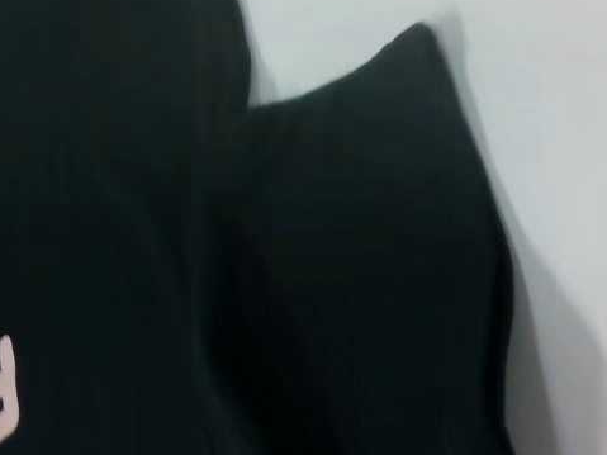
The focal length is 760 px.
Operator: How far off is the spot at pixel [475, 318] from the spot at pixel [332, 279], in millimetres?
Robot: approximately 52 mm
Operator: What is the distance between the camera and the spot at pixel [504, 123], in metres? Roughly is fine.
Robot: approximately 0.22 m
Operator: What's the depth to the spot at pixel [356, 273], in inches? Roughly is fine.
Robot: approximately 9 in
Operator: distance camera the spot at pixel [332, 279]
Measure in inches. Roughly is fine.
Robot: approximately 10 in
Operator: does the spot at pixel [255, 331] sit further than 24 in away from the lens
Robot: no
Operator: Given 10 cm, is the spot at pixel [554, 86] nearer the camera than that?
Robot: no
